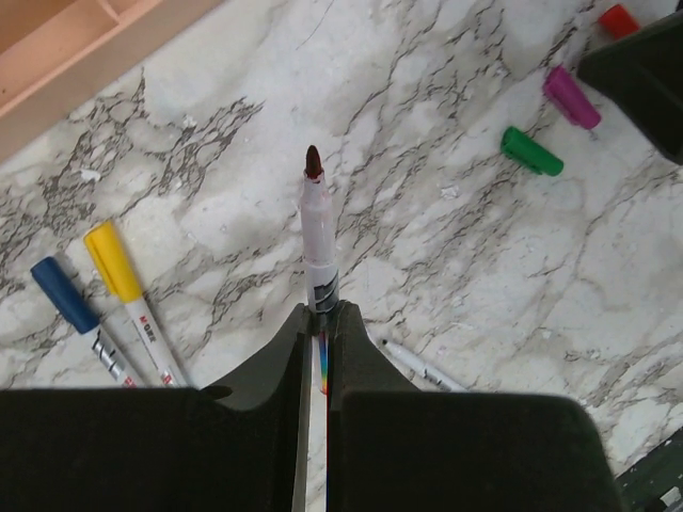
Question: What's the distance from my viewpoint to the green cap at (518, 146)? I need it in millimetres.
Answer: Estimated at 237 millimetres.

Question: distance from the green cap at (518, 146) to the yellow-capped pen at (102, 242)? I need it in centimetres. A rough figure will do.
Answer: Around 23 centimetres.

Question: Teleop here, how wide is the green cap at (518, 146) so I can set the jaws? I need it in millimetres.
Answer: I'd estimate 14 millimetres.

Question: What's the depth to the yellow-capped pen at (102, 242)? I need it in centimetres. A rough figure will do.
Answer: Roughly 20 centimetres.

